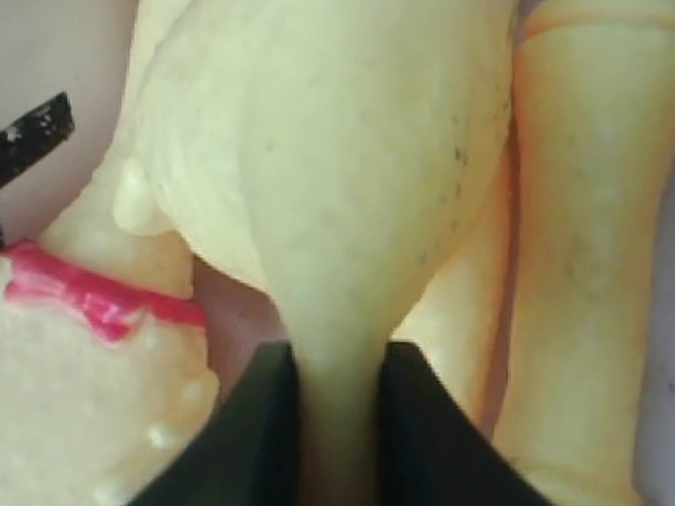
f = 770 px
> camera to pixel (322, 313) distance pls
1) 61.2 centimeters 2) 10.3 centimeters 3) 33.8 centimeters 4) 18.6 centimeters
2
> the depth at pixel (589, 355)?
1) 14.5 centimeters 2) 8.8 centimeters 3) 23.9 centimeters
1
> More than 20 centimeters between the camera and pixel (260, 97)?
1) No 2) Yes
1
> Looking at this photo, what's the depth of pixel (44, 121)?
1) 19.0 centimeters 2) 85.7 centimeters 3) 40.3 centimeters 4) 182.3 centimeters
1
> Give the depth of pixel (152, 399) relative to the camera.
1) 28.7 centimeters 2) 6.0 centimeters 3) 17.0 centimeters 4) 10.1 centimeters
3
> Find out if pixel (319, 106) is farther than 17 centimeters from the camera
1) No 2) Yes
1
> Tell me the distance from the viewpoint to pixel (403, 269).
1) 20.5 centimeters 2) 5.5 centimeters 3) 10.6 centimeters
3
